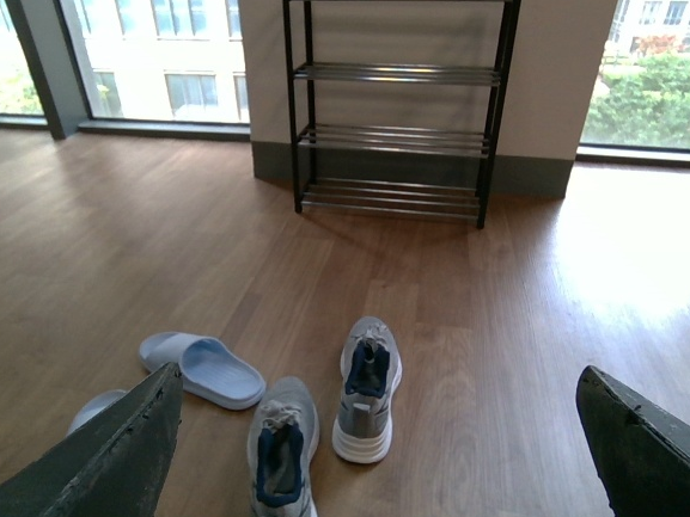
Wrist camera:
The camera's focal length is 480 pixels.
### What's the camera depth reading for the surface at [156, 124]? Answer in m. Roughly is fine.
1.9

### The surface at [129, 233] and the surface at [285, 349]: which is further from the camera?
surface at [129, 233]

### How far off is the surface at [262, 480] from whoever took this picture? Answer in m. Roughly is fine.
0.5

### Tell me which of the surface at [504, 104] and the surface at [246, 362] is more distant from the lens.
surface at [504, 104]

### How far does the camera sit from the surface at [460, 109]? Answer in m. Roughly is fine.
1.4

